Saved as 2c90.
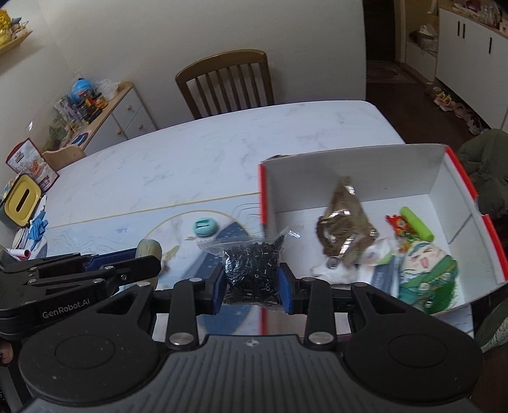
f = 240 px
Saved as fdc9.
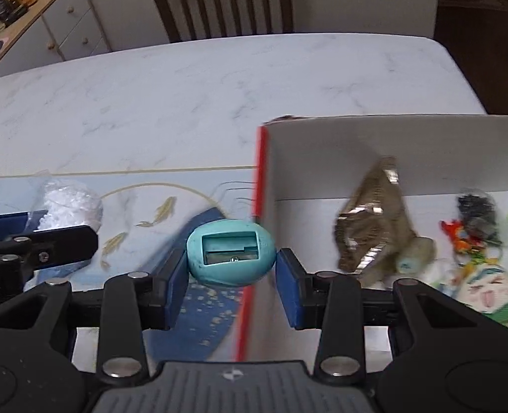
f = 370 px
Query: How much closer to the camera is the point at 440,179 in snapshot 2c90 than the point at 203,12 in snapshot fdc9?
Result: 80.9 cm
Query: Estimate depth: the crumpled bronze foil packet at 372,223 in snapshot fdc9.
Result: Roughly 28.7 cm
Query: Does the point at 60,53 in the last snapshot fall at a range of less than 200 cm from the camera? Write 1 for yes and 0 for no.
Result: 1
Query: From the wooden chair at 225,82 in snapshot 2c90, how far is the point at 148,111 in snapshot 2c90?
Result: Roughly 51.9 cm
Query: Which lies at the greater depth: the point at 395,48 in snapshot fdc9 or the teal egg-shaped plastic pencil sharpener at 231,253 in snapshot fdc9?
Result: The point at 395,48 in snapshot fdc9
